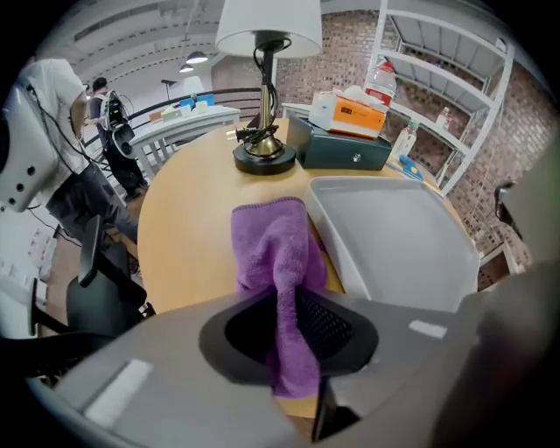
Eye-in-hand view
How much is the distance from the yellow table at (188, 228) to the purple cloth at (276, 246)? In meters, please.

~0.126m

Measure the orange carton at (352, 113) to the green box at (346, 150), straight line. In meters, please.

~0.080m

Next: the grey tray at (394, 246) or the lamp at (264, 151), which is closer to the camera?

the grey tray

